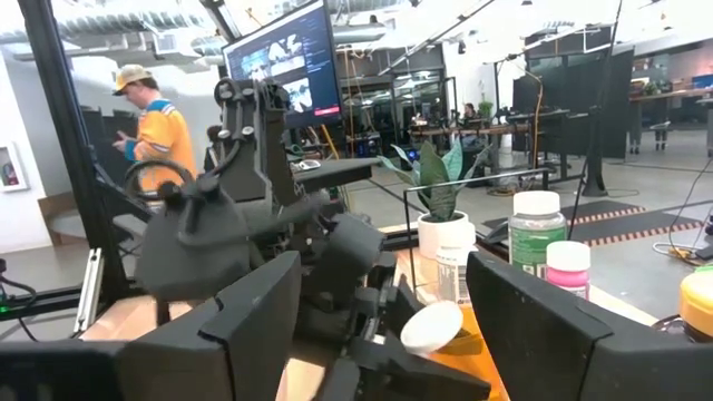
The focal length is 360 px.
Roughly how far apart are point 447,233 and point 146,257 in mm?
309

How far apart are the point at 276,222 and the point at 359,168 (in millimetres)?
934

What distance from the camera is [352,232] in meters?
0.24

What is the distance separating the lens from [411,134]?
4.95 meters

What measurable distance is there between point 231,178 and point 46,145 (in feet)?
16.02

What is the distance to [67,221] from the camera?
3991mm

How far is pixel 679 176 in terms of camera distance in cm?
383.9

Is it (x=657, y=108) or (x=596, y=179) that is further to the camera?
(x=657, y=108)

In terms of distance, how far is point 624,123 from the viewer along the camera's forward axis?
3.61 m

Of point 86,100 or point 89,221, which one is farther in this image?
point 86,100

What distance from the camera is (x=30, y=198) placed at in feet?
12.93

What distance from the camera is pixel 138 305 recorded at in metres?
0.66

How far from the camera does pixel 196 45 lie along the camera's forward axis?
447.0 centimetres

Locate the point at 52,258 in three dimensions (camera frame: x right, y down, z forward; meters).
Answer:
(-3.085, 0.579, 3.637)

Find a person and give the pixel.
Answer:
(150, 123)

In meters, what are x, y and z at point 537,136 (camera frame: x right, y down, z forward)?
(1.914, -0.690, 3.727)

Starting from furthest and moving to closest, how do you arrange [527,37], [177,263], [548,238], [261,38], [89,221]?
1. [527,37]
2. [261,38]
3. [89,221]
4. [548,238]
5. [177,263]

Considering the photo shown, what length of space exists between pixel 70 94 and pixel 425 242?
695 mm
